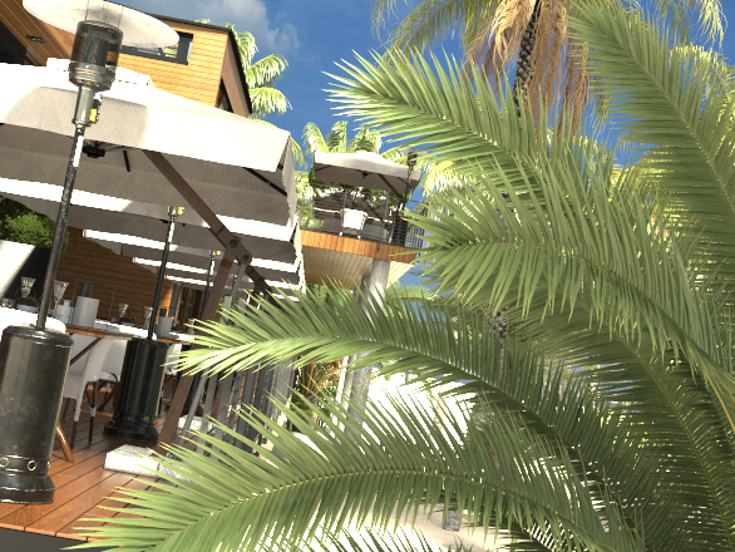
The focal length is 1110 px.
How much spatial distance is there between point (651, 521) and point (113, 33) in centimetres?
306

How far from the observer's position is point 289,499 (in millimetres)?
2991

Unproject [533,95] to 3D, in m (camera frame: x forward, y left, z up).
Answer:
(18.81, -2.83, 3.06)

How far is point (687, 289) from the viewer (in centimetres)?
321

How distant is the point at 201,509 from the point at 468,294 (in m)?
2.79

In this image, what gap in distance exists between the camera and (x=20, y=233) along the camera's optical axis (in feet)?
54.5

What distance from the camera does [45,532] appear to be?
4211 mm

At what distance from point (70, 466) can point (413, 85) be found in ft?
10.9

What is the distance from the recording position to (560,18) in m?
20.6

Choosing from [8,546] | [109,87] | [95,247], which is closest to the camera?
[8,546]

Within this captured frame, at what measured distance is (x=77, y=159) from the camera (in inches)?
195

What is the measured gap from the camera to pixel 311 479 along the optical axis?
307 cm

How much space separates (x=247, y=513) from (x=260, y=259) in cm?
831

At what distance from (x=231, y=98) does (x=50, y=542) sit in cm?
2205

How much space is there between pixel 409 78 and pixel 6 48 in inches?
242

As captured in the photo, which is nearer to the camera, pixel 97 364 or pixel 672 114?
pixel 672 114

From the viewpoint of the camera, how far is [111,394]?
392 inches

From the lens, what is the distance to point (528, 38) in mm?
20022

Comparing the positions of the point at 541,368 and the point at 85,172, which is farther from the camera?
the point at 85,172

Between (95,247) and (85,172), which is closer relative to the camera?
(85,172)

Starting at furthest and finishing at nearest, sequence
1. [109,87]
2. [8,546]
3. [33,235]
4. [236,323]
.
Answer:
1. [33,235]
2. [109,87]
3. [236,323]
4. [8,546]

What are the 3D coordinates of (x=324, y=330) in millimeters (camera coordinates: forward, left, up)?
(4432, 172, -216)

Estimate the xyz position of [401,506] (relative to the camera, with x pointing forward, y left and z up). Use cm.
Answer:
(299, -9, -61)
